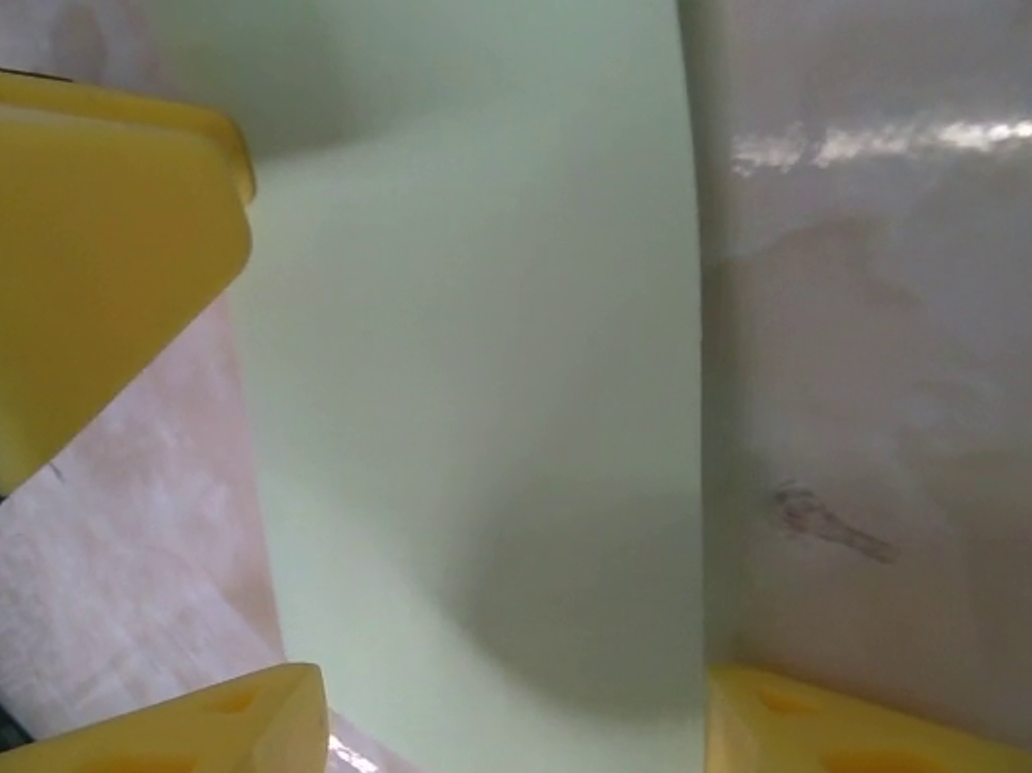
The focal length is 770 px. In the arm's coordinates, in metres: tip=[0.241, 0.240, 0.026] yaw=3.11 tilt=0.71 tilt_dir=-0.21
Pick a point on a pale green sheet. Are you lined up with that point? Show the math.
Pale green sheet: pixel (467, 297)
Spot straight below the gripper: (594, 631)
Error right in the image ~ -0.021 m
Error up in the image ~ 0.043 m
Image right, in the arm's axes = (cos(yaw), sin(yaw)) = (cos(3.11), sin(3.11)) = (-1.000, 0.032)
Image up, in the arm's axes = (-sin(yaw), cos(yaw)) = (-0.032, -1.000)
Move = error right * image right + error up * image up = -0.021 * (-1.000, 0.032) + 0.043 * (-0.032, -1.000) = (0.020, -0.044) m
Target = tip + move = (0.241, 0.240) + (0.020, -0.044) = (0.261, 0.196) m
Length of the move = sqrt(0.020**2 + (-0.044)**2) = 0.048 m
Lined up (within 0.02 m)? 0.048 >= 0.02, so no
